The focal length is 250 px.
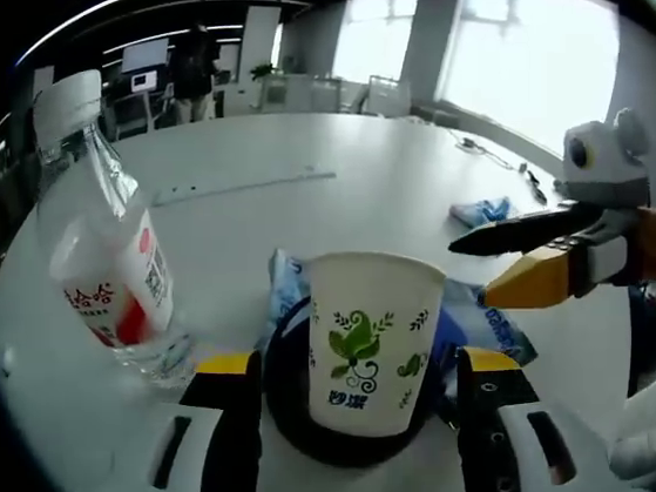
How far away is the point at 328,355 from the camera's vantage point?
10.0 centimetres

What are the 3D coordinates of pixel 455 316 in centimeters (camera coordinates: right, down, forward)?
(11.1, 6.2, 19.2)

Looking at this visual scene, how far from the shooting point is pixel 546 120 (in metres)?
1.262

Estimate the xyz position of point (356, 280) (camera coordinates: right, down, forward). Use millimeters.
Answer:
(12, 14, 102)

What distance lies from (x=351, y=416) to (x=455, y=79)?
2871 millimetres

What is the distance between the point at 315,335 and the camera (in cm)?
10.8

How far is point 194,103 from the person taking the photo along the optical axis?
1922 mm

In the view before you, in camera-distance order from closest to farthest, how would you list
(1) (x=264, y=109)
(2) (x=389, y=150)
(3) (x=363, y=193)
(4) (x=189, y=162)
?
(3) (x=363, y=193), (4) (x=189, y=162), (2) (x=389, y=150), (1) (x=264, y=109)

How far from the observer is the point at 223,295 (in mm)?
195

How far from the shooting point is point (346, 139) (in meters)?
0.610

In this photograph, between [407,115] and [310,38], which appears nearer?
[407,115]

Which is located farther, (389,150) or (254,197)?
(389,150)

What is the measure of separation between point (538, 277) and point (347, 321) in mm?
87

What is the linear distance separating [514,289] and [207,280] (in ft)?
0.741

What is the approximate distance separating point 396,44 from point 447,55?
951mm

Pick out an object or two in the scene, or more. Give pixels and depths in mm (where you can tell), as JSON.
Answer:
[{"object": "water bottle", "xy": [99, 258]}, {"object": "blue packet", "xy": [478, 211], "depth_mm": 304}, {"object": "black ring", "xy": [339, 436]}, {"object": "white paper cup", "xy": [372, 341], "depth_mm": 94}]

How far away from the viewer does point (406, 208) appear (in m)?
0.349

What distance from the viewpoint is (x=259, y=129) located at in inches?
24.46
